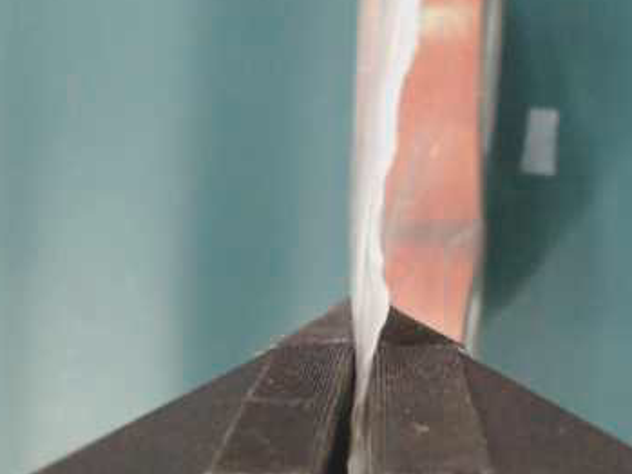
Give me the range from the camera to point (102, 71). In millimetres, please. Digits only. 338
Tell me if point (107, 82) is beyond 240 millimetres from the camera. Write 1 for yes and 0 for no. 1
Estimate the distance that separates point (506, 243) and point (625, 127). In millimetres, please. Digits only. 47
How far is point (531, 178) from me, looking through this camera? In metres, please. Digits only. 0.334
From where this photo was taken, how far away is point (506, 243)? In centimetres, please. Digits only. 33.8
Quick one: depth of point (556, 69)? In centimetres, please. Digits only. 32.7
